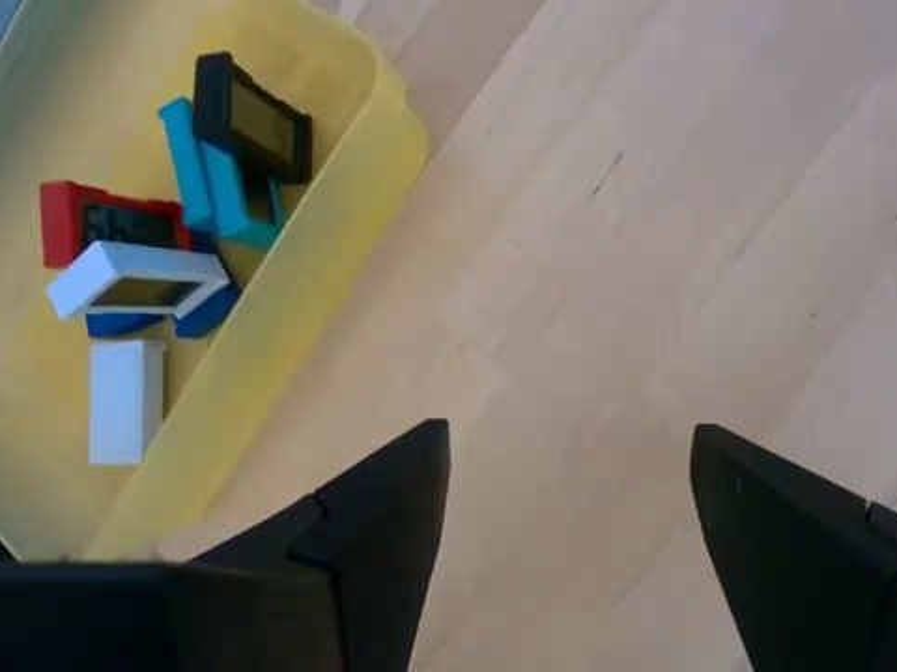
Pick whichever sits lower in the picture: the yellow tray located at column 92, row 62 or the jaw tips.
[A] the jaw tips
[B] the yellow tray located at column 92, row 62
A
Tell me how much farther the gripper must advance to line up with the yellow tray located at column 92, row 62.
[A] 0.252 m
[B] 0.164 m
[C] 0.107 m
A
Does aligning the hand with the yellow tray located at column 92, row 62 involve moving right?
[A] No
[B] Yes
A
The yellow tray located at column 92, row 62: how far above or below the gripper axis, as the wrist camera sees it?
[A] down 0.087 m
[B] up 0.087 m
B
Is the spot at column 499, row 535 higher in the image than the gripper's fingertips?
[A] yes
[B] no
B
